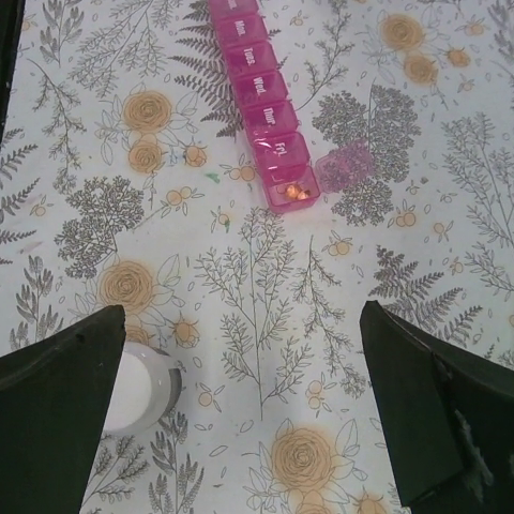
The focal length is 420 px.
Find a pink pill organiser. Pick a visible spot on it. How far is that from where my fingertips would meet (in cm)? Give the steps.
Where the fingertips would meet: pixel (242, 315), depth ≈ 14.9 cm
Pink pill organiser: pixel (261, 93), depth ≈ 32.6 cm
Forward = object depth − fingertip depth = 32.6 − 14.9 = 17.7 cm
Right of the fingertips ≈ 1.3 cm
Down from the fingertips ≈ -15.0 cm
Total distance = √(forward² + right² + down²) = √(17.7² + 1.3² + (-15.0)²) = 23.2 cm
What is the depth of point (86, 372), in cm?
11.4
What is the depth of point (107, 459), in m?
0.28
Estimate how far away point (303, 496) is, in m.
0.28
